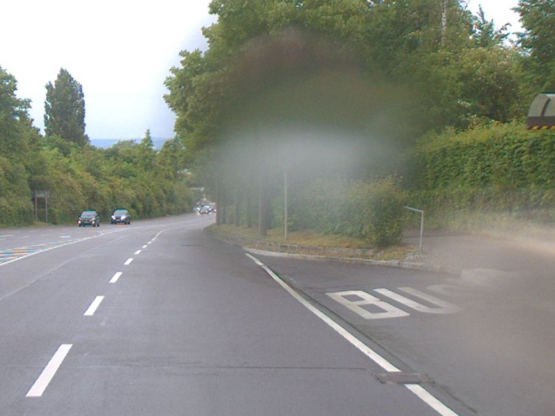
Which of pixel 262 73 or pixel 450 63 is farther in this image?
pixel 450 63

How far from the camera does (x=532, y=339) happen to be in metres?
11.6

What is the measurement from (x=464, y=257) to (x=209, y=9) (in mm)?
15592

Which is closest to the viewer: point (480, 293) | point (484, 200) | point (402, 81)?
point (480, 293)

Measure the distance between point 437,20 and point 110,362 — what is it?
33.8 m

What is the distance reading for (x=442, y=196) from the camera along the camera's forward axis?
32.6 meters

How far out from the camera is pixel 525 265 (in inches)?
762

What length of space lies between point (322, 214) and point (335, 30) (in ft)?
18.8

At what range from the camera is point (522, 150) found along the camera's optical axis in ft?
83.0

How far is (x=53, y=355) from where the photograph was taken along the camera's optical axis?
34.3 ft

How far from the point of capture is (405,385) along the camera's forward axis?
9.20 metres

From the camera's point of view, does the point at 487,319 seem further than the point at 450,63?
No

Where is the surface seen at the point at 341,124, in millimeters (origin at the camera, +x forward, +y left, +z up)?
(34857, -2037, 2571)

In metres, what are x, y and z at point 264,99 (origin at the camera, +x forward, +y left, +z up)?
(35.19, 0.42, 3.39)

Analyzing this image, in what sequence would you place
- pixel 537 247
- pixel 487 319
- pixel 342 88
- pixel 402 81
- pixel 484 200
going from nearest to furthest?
1. pixel 487 319
2. pixel 537 247
3. pixel 484 200
4. pixel 342 88
5. pixel 402 81

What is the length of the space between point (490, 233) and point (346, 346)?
15.7 m

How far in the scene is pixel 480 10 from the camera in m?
51.6

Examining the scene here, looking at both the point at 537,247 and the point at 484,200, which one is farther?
the point at 484,200

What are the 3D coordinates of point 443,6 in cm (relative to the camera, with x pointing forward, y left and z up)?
(4203, -638, 744)

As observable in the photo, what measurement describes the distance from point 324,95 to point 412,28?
416 inches

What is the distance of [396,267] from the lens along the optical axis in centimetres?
2261

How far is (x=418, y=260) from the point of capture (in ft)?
73.6

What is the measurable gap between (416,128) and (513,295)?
2321 cm
